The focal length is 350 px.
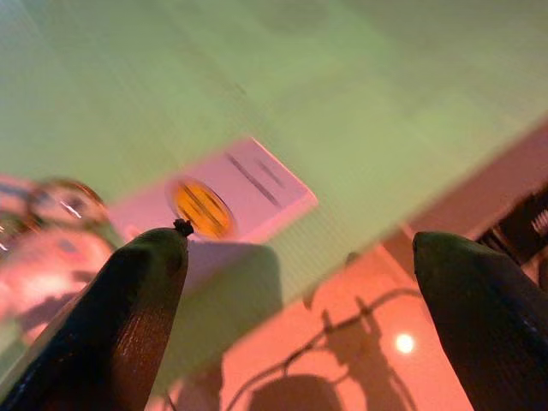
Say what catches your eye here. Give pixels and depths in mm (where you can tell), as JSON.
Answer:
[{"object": "tag", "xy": [228, 193], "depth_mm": 161}, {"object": "key ring", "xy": [54, 202]}]

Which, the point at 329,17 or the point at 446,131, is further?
the point at 329,17

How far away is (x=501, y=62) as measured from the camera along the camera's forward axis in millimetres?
240

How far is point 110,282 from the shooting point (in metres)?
0.068

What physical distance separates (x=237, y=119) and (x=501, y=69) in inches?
7.36

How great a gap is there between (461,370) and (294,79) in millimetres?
179

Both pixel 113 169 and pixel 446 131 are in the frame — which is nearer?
pixel 113 169

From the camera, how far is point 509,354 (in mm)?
64

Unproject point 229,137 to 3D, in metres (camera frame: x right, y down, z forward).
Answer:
(-0.026, -0.036, 0.182)

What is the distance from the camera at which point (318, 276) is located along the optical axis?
147 mm

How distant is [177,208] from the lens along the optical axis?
154 millimetres

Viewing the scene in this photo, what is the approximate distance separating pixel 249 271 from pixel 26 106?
5.98 inches

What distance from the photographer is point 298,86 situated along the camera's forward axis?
0.684 feet

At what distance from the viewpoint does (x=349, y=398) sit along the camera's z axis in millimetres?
625

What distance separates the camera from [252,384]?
62.3 centimetres

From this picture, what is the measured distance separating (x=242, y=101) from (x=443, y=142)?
116 millimetres

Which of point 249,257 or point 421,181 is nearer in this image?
point 249,257

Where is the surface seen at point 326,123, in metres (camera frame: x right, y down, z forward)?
(0.027, -0.047, 0.194)
